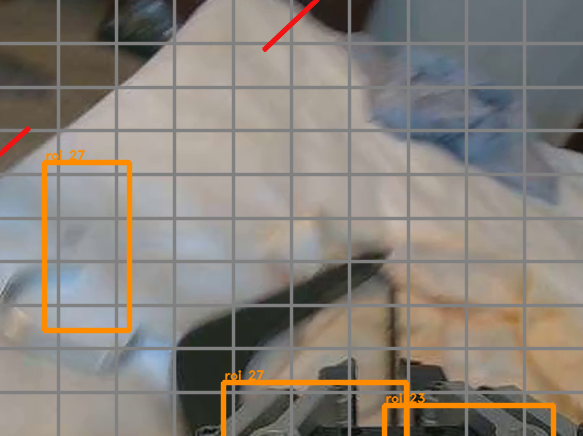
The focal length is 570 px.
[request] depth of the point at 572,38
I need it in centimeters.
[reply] approx. 326.9 cm
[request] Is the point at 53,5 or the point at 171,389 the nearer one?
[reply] the point at 171,389
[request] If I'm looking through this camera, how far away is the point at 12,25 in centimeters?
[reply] approx. 237.3 cm
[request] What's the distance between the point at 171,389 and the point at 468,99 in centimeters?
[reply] approx. 79.4 cm
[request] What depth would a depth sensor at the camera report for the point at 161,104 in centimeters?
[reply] approx. 60.3 cm
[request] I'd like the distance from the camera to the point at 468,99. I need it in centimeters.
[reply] approx. 94.3 cm
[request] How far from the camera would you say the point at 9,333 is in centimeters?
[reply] approx. 28.6 cm
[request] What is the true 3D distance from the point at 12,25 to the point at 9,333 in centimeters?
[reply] approx. 242.6 cm
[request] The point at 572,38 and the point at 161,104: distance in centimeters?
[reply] approx. 334.8 cm
